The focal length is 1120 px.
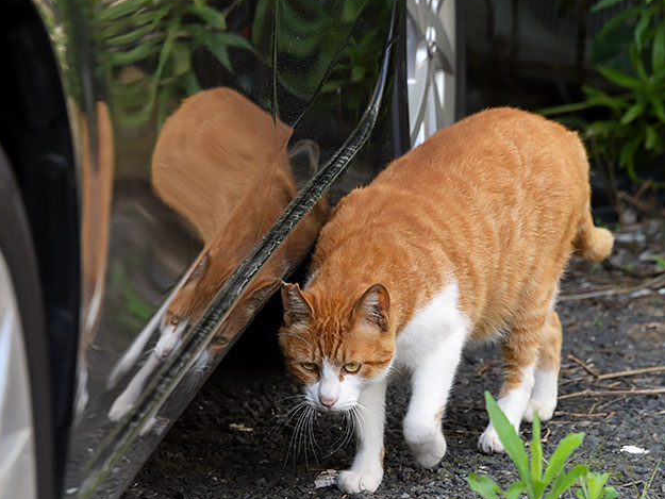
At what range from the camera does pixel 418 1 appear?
11.8 ft

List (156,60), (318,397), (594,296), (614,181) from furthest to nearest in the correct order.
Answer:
1. (614,181)
2. (594,296)
3. (318,397)
4. (156,60)

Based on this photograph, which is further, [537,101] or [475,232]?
[537,101]

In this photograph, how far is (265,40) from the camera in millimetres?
2164

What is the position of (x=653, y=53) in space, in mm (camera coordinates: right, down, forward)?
(1371, -836, 4709)

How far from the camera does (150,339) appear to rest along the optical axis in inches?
70.0

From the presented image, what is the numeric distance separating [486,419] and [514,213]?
632 millimetres

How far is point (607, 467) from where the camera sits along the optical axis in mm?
2836

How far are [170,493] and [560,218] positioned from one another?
4.29 feet

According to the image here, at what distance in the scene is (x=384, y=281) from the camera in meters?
2.70

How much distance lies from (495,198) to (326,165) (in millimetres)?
500

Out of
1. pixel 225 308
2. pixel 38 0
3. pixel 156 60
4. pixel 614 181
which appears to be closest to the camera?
pixel 38 0

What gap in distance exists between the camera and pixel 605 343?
387 cm

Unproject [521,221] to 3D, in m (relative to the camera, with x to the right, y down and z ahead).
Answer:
(0.52, -0.08, 3.06)

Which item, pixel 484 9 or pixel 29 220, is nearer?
pixel 29 220

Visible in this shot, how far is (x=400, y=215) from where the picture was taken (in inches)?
112

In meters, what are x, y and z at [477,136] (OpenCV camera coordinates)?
(0.40, -0.31, 3.10)

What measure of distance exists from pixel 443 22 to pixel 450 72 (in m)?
0.19

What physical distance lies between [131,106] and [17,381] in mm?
416

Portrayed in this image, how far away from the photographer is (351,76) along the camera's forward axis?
2914mm

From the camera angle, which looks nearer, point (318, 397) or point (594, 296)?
point (318, 397)

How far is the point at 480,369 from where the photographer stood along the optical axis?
12.0 feet

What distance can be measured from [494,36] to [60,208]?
4.48 m
